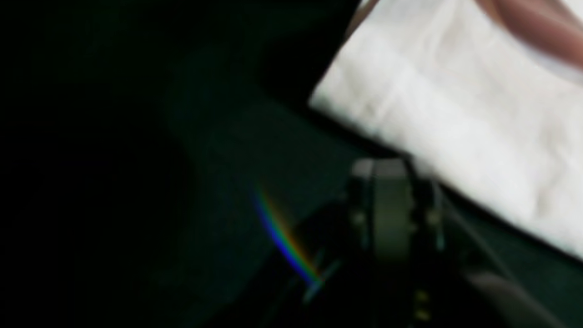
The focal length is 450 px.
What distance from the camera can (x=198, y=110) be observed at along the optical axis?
7.69 inches

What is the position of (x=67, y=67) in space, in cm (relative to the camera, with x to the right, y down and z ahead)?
(-8.5, -3.7, 20.4)

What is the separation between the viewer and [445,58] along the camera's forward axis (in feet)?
0.61

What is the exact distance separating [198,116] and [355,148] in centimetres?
6.3

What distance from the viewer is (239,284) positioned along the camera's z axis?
17.6cm

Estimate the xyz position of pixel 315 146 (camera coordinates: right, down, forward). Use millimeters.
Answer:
(10, -7, 187)

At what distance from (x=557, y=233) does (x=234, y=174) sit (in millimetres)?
132

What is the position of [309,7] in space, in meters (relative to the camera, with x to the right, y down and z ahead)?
(0.009, -0.065, 0.202)

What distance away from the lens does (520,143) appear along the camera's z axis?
0.18 metres

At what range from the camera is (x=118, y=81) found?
0.20 m

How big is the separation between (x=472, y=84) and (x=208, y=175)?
11.4 centimetres

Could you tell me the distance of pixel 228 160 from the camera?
18.9cm

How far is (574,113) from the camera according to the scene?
0.585ft

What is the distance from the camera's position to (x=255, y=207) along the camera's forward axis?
0.18 m

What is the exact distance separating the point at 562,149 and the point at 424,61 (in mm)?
69

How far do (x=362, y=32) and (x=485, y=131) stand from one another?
0.07 meters

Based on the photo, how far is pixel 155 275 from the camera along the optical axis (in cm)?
18.0

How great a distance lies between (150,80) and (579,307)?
7.76 inches
